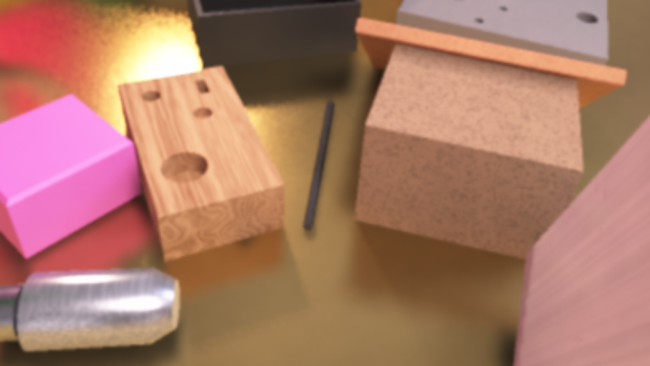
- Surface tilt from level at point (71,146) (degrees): 0
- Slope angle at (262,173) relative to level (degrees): 0
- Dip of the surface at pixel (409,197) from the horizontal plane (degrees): 90
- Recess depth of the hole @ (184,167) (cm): 1
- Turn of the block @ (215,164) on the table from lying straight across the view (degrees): 67
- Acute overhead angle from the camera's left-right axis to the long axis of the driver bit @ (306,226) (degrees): 84
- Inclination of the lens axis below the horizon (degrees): 44
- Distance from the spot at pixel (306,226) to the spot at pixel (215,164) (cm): 4
